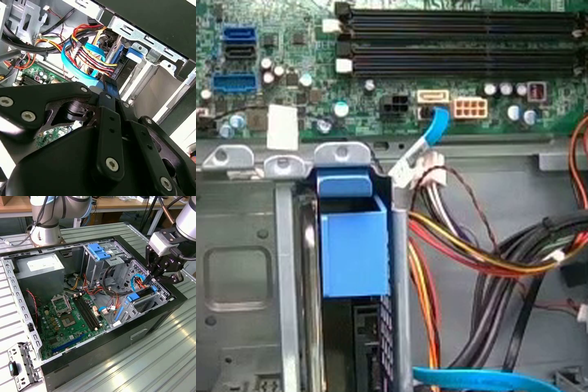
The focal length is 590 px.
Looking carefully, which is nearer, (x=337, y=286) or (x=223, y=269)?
(x=337, y=286)

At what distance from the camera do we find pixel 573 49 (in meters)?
0.346

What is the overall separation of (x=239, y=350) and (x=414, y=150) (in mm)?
160

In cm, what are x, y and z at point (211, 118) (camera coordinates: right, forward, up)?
(-9.6, 30.8, 4.1)

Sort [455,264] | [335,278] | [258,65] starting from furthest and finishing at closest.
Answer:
[455,264] → [258,65] → [335,278]

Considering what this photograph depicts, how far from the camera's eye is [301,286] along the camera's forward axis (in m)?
0.194

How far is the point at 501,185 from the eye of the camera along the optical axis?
361mm

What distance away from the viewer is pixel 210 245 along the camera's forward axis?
334mm

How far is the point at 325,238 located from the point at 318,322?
29 millimetres

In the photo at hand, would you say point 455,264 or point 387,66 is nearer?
point 387,66

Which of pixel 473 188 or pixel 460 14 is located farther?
pixel 473 188

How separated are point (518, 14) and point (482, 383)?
0.209 m

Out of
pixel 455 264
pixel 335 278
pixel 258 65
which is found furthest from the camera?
pixel 455 264

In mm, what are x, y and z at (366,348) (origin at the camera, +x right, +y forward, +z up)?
(-8, 193, -51)

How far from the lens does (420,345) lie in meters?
0.329

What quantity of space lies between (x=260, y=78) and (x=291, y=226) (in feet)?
0.513

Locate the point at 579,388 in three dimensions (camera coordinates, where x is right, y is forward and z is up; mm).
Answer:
(115, 360, -118)

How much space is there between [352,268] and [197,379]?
7.64 inches

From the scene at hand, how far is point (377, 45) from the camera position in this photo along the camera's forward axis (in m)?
0.328

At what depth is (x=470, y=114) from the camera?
331mm

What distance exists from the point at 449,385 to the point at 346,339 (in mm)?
72

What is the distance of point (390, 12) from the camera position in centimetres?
32.6

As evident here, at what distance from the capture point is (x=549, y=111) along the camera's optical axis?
35.2 centimetres
